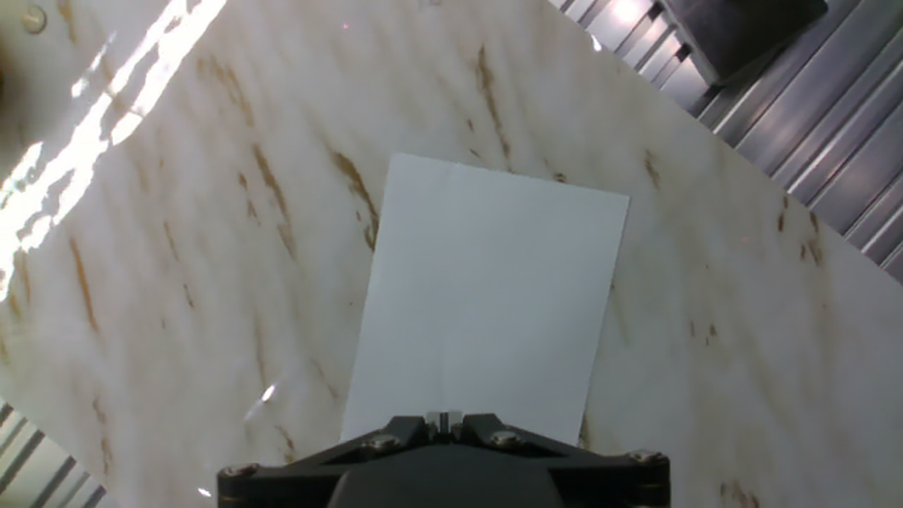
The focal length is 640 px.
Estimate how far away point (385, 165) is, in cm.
55.9
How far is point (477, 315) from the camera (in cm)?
56.3
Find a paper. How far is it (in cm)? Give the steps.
Location: (494, 258)
Endpoints: (367, 295), (599, 338)
Span in pixels = √((599 - 367)² + (338 - 295)²) = 236 px
Actual span ≈ 20.8 cm
Distance from the camera = focal length · actual span / span in pixels = 640 · 20.8 / 236 = 56.4 cm
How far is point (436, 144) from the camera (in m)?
0.55
